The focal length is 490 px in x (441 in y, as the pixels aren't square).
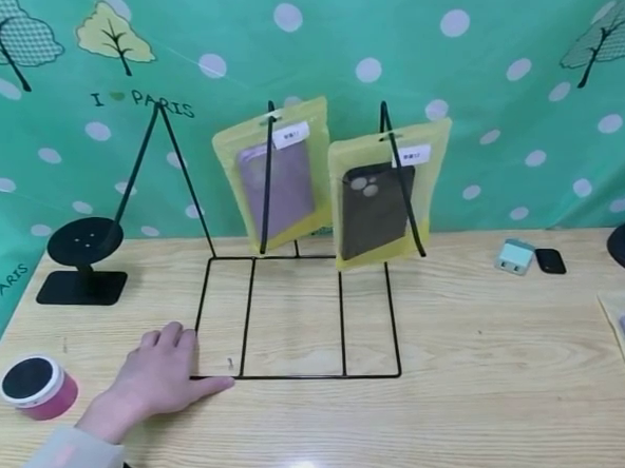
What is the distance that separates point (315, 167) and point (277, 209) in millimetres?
72

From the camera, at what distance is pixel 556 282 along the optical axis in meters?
0.671

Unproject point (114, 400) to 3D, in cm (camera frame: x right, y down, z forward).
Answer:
(-18.5, 17.3, 44.8)

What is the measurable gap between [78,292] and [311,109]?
0.432 m

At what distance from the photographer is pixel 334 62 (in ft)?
1.678

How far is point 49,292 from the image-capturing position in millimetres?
672

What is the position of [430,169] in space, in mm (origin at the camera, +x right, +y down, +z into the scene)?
(119, -72, 506)

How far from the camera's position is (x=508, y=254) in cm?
67.8

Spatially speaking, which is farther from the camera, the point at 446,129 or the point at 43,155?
the point at 43,155

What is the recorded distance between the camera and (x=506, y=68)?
52.6 cm

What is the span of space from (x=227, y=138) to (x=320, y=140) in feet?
0.342

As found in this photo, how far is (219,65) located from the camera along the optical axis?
505 mm

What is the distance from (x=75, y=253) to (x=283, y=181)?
0.284 metres

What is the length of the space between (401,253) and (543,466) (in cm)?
29.1

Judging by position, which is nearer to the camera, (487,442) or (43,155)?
(487,442)

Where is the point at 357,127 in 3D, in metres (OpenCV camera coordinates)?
(0.051, -0.134, 0.571)

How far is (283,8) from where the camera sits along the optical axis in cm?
47.0

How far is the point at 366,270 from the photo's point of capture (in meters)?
0.687

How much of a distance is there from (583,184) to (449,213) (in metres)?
0.181

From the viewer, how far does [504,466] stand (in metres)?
0.490
